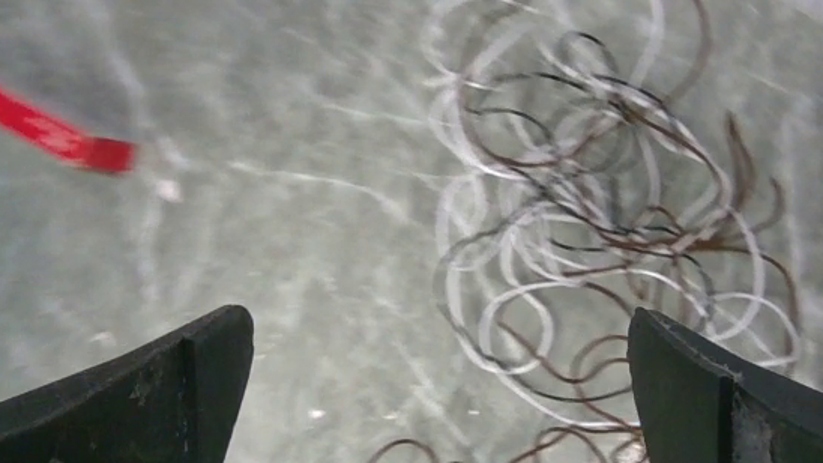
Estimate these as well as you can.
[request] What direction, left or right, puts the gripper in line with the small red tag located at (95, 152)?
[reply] Left
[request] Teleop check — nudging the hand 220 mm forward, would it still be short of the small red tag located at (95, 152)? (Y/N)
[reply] N
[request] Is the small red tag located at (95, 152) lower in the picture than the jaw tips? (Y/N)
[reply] N
